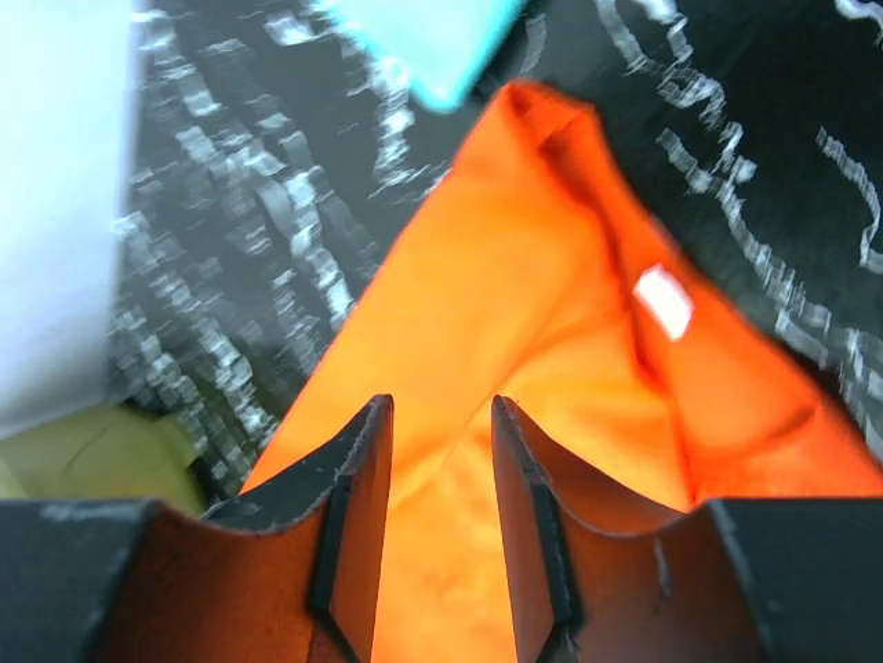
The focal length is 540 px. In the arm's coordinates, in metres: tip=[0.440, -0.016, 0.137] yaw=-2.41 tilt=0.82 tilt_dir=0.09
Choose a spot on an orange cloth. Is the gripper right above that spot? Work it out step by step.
Orange cloth: pixel (501, 293)
Where the gripper would land: (613, 300)
Offset right in the picture ≈ -0.056 m
Offset up in the picture ≈ -0.009 m
Picture right, in the arm's axes = (cos(yaw), sin(yaw)) = (cos(-2.41), sin(-2.41)) = (-0.744, -0.668)
Picture up, in the arm's axes = (-sin(yaw), cos(yaw)) = (0.668, -0.744)
Move = offset right × picture right + offset up × picture up = -0.056 × (-0.744, -0.668) + (-0.009) × (0.668, -0.744) = (0.036, 0.044) m
Target = tip + move = (0.440, -0.016) + (0.036, 0.044) = (0.476, 0.028) m
Distance to move = √(0.036² + 0.044²) = 0.057 m
Lined up (within 0.02 m)? 0.057 ≥ 0.02, so no
